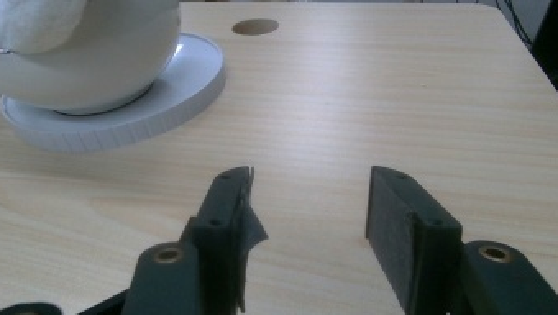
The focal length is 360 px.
(1) Depth reading at the point at (51, 41)?
Options: 107 mm | 169 mm
Solution: 169 mm
(2) Quick one: depth of the point at (71, 97)?
Options: 210 mm | 121 mm
Solution: 210 mm
(3) From where this photo was taken, how far away is the point at (207, 179)?
Options: 739 mm | 383 mm | 199 mm | 1426 mm
Solution: 199 mm
(4) Distance between the point at (51, 41) and the point at (227, 253) please
Options: 71 mm | 342 mm | 156 mm
Solution: 156 mm
